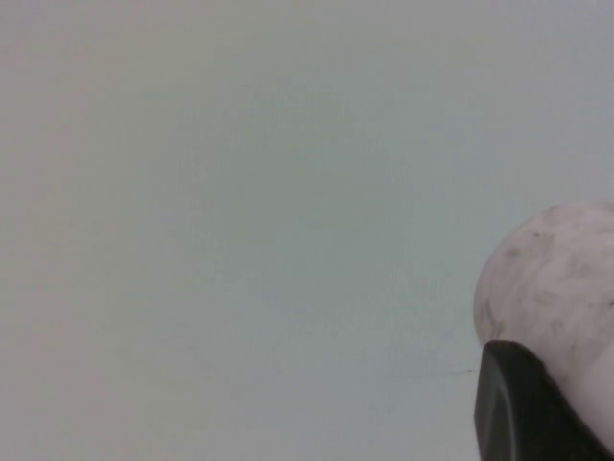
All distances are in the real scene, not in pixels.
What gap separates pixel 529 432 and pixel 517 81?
1.513 feet

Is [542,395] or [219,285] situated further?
[219,285]

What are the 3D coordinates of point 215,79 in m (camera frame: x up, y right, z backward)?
(0.130, -0.078, -0.486)

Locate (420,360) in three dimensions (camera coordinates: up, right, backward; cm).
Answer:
(-10.0, 8.9, -46.8)

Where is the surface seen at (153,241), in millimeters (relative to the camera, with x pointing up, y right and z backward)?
(-5, -126, -471)

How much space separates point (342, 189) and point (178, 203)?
0.441ft

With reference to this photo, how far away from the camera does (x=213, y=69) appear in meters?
0.49

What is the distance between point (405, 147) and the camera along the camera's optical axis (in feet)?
1.59

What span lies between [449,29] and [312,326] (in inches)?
10.81

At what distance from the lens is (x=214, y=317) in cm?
46.7

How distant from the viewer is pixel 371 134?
48.6cm

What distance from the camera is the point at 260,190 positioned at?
1.570 feet

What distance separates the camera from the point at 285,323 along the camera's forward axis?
46.7cm

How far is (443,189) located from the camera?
482 mm

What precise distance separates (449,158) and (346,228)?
103mm

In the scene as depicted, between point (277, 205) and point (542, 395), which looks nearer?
point (542, 395)

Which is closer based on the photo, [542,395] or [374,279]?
[542,395]

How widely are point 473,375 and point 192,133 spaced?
0.30m

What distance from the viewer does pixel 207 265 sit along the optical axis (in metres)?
0.47

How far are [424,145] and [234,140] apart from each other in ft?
0.52

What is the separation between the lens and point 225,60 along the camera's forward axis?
48.8 cm
